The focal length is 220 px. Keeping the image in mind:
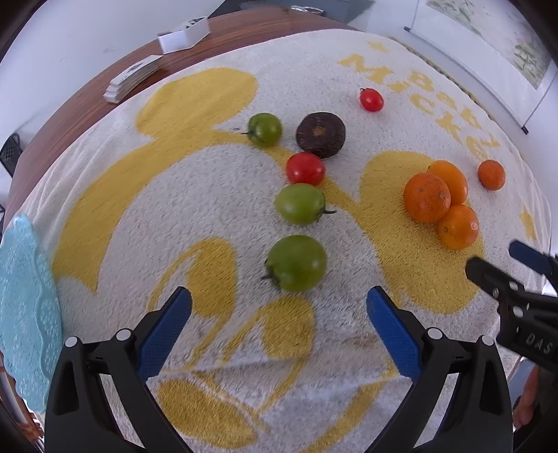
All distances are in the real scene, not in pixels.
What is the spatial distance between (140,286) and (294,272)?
0.378ft

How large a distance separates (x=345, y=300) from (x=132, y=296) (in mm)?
153

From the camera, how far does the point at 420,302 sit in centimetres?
12.5

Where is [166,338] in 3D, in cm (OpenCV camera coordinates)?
(-5.0, 4.9, 7.7)

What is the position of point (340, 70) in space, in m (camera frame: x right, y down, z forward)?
(0.084, -0.211, 0.229)

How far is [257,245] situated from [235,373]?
0.283 ft

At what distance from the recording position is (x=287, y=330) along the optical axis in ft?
0.39

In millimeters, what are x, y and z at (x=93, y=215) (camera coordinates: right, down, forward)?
(-184, -11, 156)

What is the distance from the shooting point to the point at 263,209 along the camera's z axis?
154mm

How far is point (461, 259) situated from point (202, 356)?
214 mm

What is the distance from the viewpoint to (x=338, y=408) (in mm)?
101

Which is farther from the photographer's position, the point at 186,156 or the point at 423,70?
the point at 423,70

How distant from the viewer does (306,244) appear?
0.383 ft

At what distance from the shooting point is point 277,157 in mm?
171

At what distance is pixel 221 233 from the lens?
147 mm

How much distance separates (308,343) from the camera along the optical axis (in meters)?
0.12

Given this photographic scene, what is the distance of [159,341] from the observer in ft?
0.23

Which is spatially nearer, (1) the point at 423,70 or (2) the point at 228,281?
(2) the point at 228,281

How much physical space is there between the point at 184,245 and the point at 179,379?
0.10m

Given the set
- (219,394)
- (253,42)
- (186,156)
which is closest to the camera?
(219,394)

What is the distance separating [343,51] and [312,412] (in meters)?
0.44

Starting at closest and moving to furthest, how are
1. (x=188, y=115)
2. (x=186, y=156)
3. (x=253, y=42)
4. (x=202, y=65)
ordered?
(x=186, y=156) → (x=188, y=115) → (x=202, y=65) → (x=253, y=42)

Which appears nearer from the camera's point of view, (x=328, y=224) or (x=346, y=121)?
(x=328, y=224)
